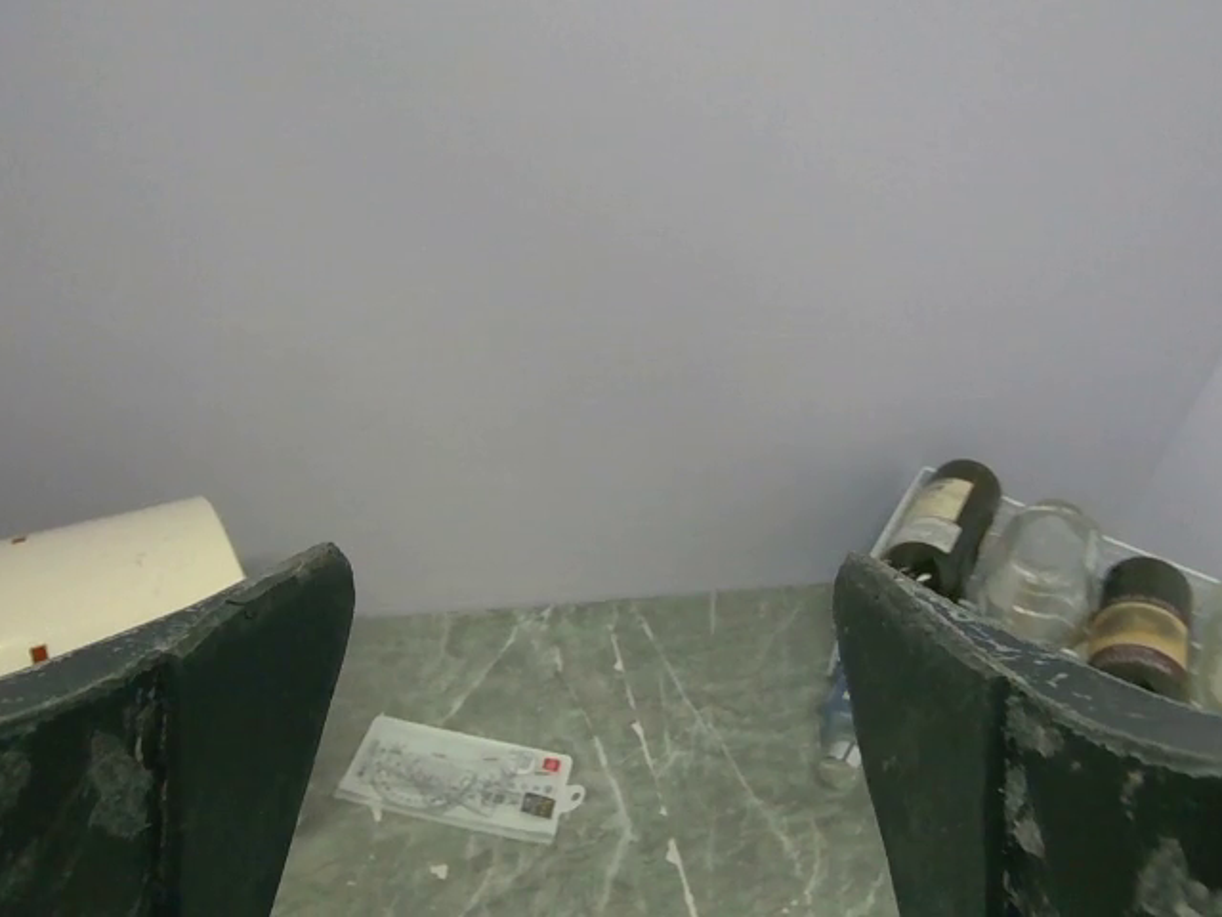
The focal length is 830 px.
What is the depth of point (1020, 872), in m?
0.08
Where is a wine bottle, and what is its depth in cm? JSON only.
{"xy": [944, 526], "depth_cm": 73.1}
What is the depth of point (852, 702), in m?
0.14
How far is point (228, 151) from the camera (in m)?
0.57
